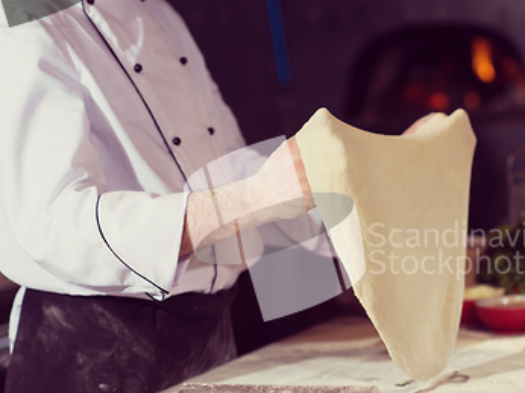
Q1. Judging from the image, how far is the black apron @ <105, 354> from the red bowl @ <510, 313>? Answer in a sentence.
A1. Measured point to point, the black apron @ <105, 354> and the red bowl @ <510, 313> are 0.71 meters apart.

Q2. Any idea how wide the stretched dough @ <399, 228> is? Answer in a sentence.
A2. The stretched dough @ <399, 228> is approximately 0.21 meters in width.

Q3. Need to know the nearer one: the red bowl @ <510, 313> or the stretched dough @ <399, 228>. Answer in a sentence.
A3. Of the red bowl @ <510, 313> and the stretched dough @ <399, 228>, the lower depth value goes to the stretched dough.

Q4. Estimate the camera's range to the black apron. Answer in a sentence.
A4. In camera coordinates, the black apron has a depth of 1.67 meters.

